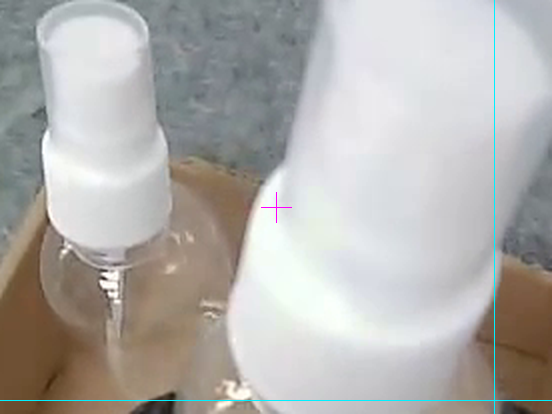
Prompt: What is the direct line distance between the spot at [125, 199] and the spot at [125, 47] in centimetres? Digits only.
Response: 3.1

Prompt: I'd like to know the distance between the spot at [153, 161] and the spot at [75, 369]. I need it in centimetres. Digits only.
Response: 15.0

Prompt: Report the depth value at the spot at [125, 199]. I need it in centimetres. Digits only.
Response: 18.0

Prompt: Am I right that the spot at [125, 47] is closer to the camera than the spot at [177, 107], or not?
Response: yes

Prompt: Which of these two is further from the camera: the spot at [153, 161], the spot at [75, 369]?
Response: spot at [75, 369]

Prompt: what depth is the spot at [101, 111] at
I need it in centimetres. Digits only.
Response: 16.4

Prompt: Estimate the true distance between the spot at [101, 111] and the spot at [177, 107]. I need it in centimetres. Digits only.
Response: 19.7

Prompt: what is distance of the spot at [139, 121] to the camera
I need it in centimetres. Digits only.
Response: 17.0

